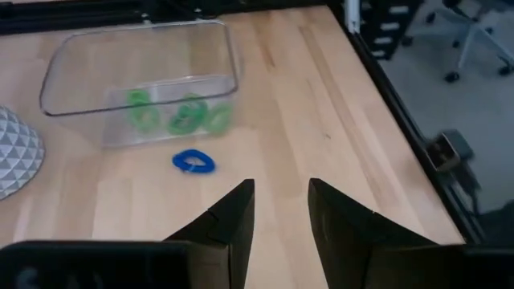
Give me a length estimate for the blue keychain. Reply in plain English. Best guess, 0.060 m.
In this picture, how far from the camera is the blue keychain? Reply in plain English. 0.389 m from the camera.
